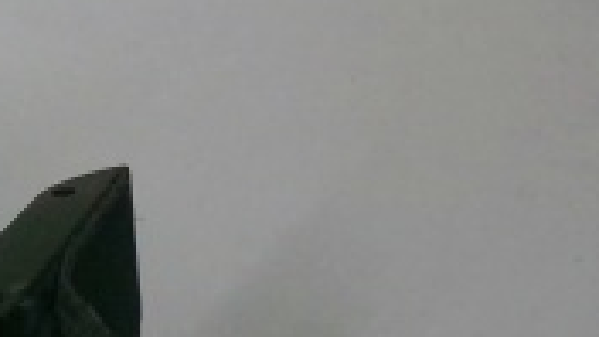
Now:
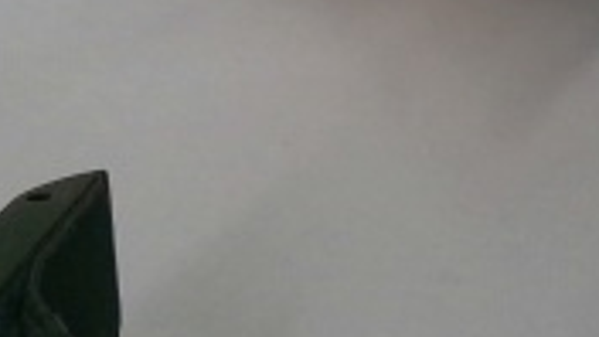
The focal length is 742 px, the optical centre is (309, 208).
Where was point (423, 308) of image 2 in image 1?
[503, 227]
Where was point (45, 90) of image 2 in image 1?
[122, 48]
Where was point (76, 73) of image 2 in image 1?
[149, 31]
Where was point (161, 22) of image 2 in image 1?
out of view
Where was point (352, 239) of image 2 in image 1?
[427, 167]
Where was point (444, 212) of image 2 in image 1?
[514, 137]
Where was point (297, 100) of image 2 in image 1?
[361, 42]
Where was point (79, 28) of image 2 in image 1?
out of view
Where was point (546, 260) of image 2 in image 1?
out of view
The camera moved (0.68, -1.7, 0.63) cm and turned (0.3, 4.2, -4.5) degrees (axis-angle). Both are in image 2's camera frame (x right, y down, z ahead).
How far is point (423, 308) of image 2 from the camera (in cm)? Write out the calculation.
Match in image 1: (503, 227)
Lens distortion: small
Without the rotation = (503, 227) rotated by (-0.3, -4.2, 4.5) degrees = (444, 243)
Shift in y = 243 - 308 = -65 px
Pixels from centre = 243 - 208 = 35 px
Depth = (focal length * move down - pixels from centre * move ahead) / shift = (742 * (-1.7) - 35 * 0.63) / (-65) = (-1261.4 - 22.05) / (-65) = -1283.45 / (-65) = 19.7 cm
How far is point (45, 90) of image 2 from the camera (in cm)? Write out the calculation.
Match in image 1: (122, 48)
Lens distortion: small
Without the rotation = (122, 48) rotated by (-0.3, -4.2, 4.5) degrees = (77, 32)
Shift in y = 32 - 90 = -58 px
Pixels from centre = 32 - 208 = -176 px
Depth = (focal length * move down - pixels from centre * move ahead) / shift = (742 * (-1.7) - (-176) * 0.63) / (-58) = (-1261.4 - (-110.88)) / (-58) = -1150.52 / (-58) = 19.8 cm
